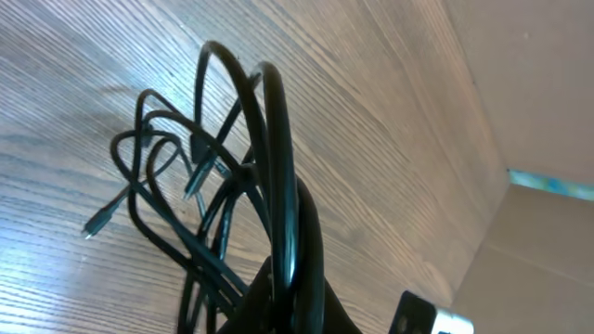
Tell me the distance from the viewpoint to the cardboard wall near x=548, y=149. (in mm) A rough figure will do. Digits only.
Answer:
720
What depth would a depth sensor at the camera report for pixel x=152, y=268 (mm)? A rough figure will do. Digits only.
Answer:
335
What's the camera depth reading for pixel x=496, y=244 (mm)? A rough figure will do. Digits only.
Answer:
857
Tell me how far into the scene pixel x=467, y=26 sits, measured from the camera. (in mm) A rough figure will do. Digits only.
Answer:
557
